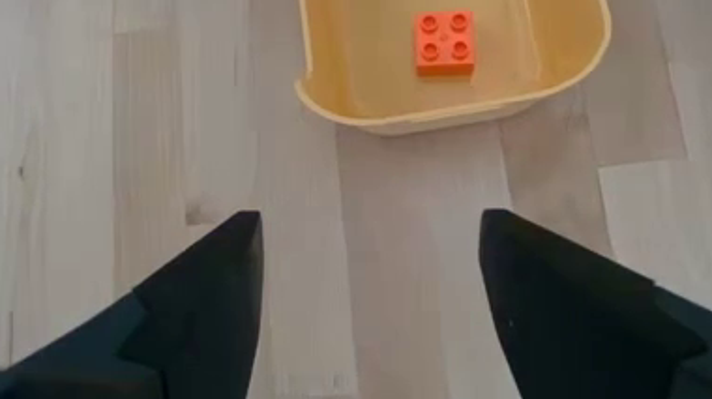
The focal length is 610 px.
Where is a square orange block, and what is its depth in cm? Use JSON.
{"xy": [446, 42], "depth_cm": 34.1}
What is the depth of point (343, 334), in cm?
33.6
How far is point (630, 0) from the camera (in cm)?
35.0
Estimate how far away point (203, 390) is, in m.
0.067
